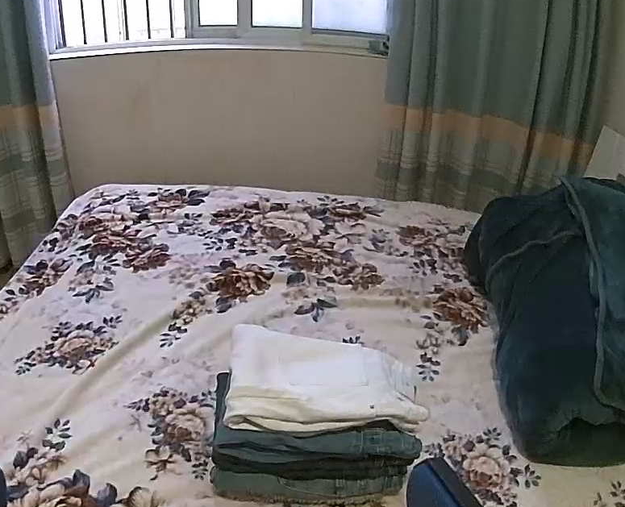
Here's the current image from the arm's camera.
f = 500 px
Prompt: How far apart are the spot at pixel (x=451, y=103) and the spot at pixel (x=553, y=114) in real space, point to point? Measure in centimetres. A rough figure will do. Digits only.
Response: 42

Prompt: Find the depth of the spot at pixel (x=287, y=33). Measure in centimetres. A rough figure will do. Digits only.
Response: 184

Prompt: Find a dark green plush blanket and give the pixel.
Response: (x=604, y=326)

